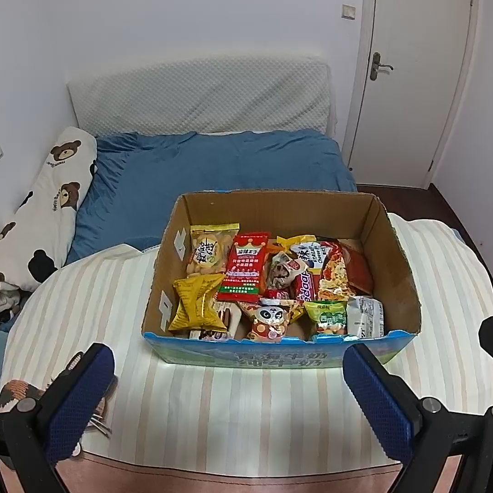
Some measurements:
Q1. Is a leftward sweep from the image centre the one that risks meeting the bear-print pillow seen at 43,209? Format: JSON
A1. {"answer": "yes"}

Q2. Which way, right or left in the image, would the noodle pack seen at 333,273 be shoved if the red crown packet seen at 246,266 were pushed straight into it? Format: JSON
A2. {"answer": "right"}

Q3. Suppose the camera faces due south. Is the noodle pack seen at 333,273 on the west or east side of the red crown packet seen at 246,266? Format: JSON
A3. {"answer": "west"}

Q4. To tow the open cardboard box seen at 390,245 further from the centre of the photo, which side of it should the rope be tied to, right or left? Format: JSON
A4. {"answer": "right"}

